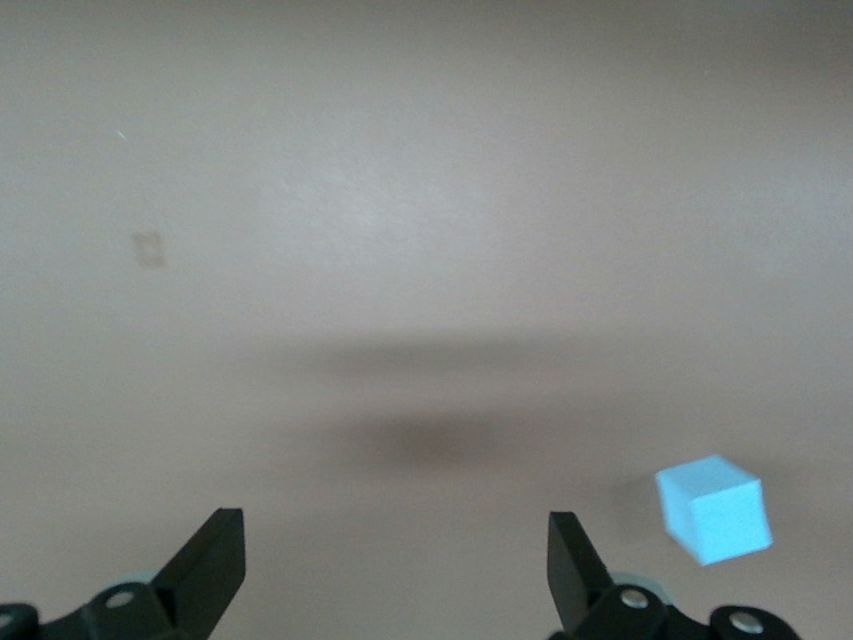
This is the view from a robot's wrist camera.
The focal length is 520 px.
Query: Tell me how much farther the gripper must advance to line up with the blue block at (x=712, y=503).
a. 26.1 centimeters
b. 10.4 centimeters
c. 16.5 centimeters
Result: a
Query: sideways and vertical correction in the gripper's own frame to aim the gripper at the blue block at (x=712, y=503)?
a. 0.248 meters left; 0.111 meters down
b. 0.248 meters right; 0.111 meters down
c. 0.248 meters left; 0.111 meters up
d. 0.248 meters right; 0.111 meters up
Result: b
